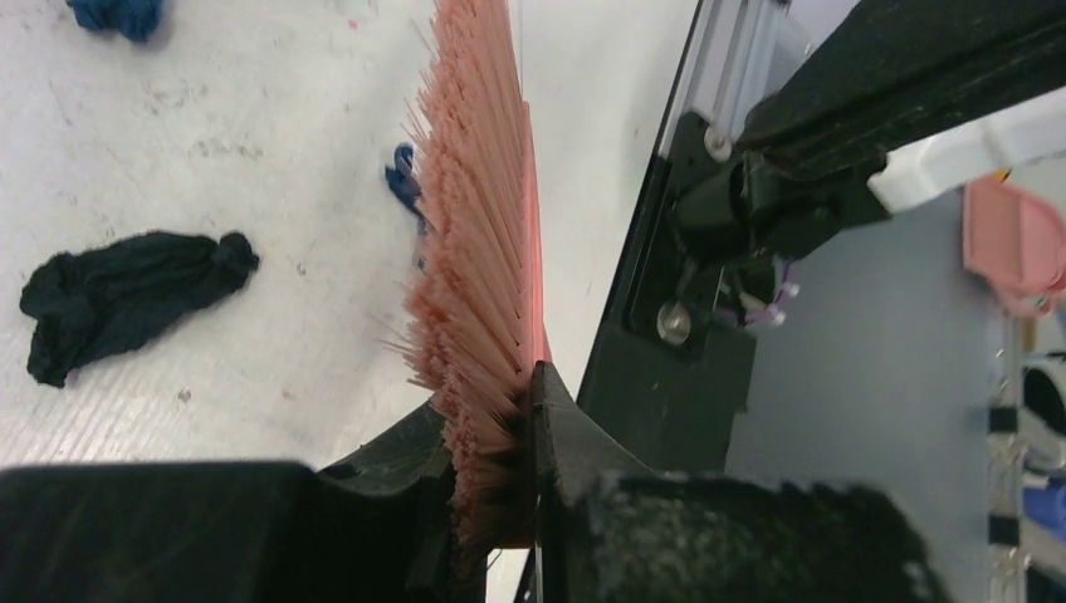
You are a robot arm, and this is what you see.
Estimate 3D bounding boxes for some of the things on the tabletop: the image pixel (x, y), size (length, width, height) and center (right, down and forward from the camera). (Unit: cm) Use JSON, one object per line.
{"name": "black cloth", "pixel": [92, 305], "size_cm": [8.8, 4.6, 2.8], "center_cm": [-16.6, -0.7, 22.7]}

